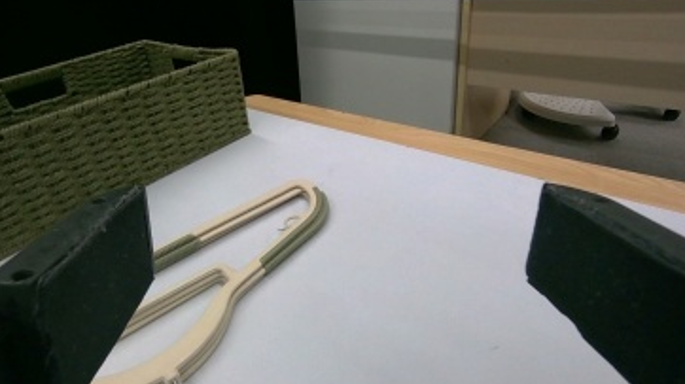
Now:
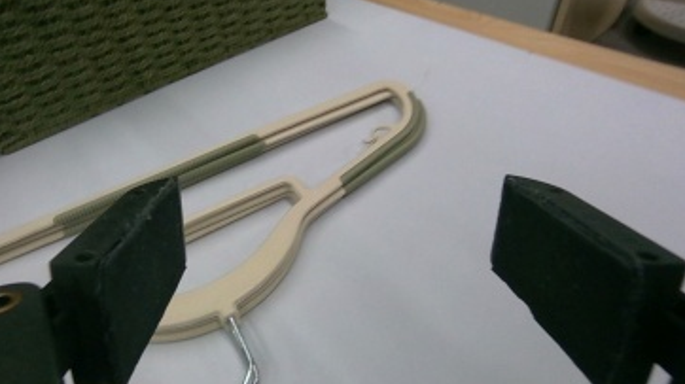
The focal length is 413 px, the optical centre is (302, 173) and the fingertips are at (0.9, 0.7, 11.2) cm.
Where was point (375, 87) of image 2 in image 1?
[288, 186]
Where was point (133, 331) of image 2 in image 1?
[82, 352]
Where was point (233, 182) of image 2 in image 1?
[174, 275]
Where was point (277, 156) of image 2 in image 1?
[209, 250]
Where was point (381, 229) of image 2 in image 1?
[294, 296]
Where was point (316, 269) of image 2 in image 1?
[244, 334]
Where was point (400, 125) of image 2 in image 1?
[307, 213]
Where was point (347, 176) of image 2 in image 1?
[265, 258]
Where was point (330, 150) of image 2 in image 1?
[252, 240]
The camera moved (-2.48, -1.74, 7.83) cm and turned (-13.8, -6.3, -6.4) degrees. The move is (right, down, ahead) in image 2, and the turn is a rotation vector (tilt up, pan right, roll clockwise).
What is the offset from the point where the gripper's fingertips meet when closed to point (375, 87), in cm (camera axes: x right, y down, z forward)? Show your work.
In image 1: (288, 186)
Lens distortion: small
With the camera's turn undone = (288, 186) rotated by (13.8, 6.3, 6.4) degrees = (338, 86)
Shift in x = 338 - 375 = -37 px
Pixels from centre = 338 - 302 = 36 px
Depth = (focal length * move right - pixels from centre * move ahead) / shift = (413 * (-2.48) - 36 * 7.83) / (-37) = (-1024.24 - 281.88) / (-37) = -1306.12 / (-37) = 35.3 cm
Right of the camera = (x - centre x) * depth / focal length = (375 - 302) * 35.3 / 413 = 6.2 cm
Down from the camera = (y - centre y) * depth / focal length = (87 - 173) * 35.3 / 413 = -7.4 cm
Offset = (right, down, depth) - fingertips = (6.2, -7.4, 35.3) - (0.9, 0.7, 11.2) = (5.3, -8.1, 24.1) cm
If I closed now, would that point be between the fingertips? no
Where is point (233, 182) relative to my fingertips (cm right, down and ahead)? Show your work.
In image 1: (174, 275)
Lens distortion: small
With the camera's turn undone = (174, 275) rotated by (13.8, 6.3, 6.4) degrees = (220, 161)
Shift in y = 161 - 182 = -21 px
Pixels from centre = 161 - 173 = -12 px
Depth = (focal length * move down - pixels from centre * move ahead) / shift = (413 * (-1.74) - (-12) * 7.83) / (-21) = (-718.62 - (-93.96)) / (-21) = -624.66 / (-21) = 29.7 cm
Right of the camera = (x - centre x) * depth / focal length = (233 - 302) * 29.7 / 413 = -5.0 cm
Down from the camera = (y - centre y) * depth / focal length = (182 - 173) * 29.7 / 413 = 0.6 cm
Offset = (right, down, depth) - fingertips = (-5.0, 0.6, 29.7) - (0.9, 0.7, 11.2) = (-5.9, -0.1, 18.5) cm
If I closed now, would that point be between the fingertips? no
